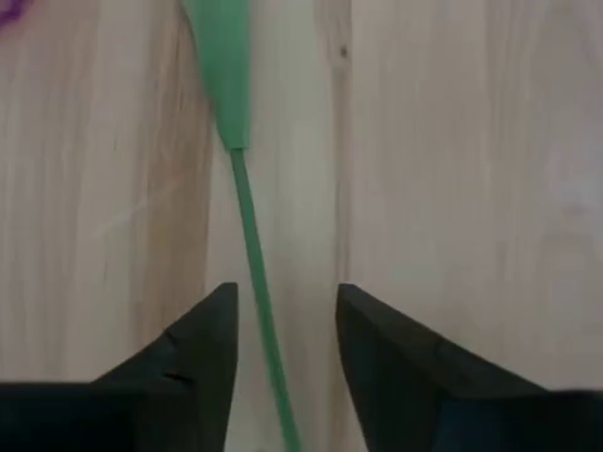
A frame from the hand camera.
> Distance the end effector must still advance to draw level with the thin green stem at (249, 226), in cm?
2.9 cm
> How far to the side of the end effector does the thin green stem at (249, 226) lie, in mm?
12 mm left
